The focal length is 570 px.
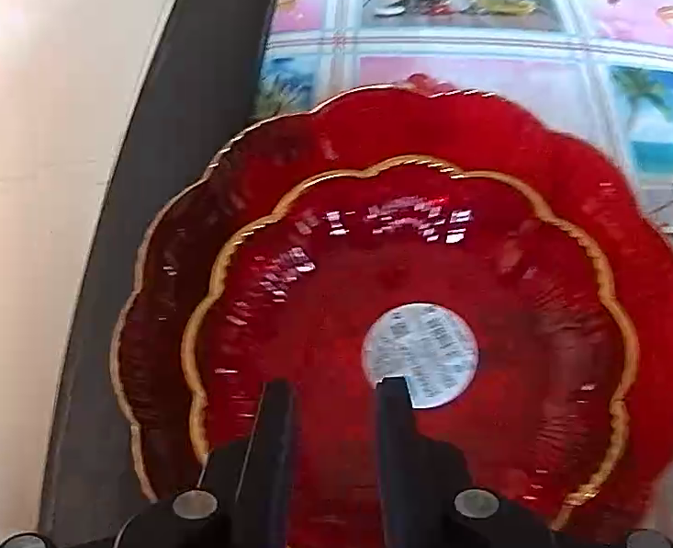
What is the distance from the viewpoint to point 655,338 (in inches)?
7.17

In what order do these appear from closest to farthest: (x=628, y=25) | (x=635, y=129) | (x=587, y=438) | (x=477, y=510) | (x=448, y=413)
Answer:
(x=477, y=510) → (x=587, y=438) → (x=448, y=413) → (x=635, y=129) → (x=628, y=25)

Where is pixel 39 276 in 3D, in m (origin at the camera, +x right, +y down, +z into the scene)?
(-0.684, 0.011, 1.182)

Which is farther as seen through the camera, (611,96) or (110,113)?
(110,113)

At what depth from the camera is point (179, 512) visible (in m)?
0.074

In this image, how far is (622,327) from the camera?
0.630 feet

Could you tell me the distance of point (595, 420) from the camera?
0.187 metres

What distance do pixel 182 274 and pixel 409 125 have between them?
0.366ft

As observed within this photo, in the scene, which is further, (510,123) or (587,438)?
(510,123)

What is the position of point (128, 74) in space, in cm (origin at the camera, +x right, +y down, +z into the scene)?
(-57.9, -54.7, 142.5)

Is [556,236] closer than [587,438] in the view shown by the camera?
No

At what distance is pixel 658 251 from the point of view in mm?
188

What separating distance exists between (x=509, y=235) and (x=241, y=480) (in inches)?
6.75

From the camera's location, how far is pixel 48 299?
1153mm

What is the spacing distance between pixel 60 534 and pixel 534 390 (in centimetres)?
20.6

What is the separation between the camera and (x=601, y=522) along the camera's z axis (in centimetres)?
15.8

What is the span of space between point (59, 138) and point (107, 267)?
1317mm

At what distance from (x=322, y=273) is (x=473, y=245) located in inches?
2.53

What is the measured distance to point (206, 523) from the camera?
2.85 inches

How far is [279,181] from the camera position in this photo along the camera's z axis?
0.232 meters

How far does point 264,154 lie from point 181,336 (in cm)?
8.1

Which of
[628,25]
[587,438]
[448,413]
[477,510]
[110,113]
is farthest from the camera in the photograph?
[110,113]

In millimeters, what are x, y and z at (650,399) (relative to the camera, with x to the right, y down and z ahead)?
(110, 45, 174)
